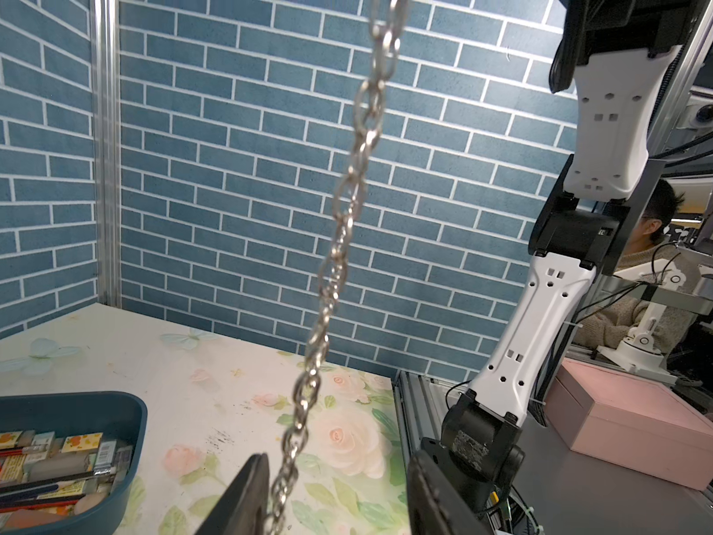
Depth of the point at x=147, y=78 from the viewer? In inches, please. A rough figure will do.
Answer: Close to 24 inches.
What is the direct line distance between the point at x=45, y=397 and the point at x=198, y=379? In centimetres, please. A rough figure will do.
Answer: Around 21 centimetres.
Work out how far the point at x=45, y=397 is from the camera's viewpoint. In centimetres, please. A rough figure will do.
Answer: The depth is 30 centimetres.
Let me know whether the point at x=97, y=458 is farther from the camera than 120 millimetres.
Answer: Yes
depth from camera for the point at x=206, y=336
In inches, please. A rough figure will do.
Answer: It's 25 inches away.
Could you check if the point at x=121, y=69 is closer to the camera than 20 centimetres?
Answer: No
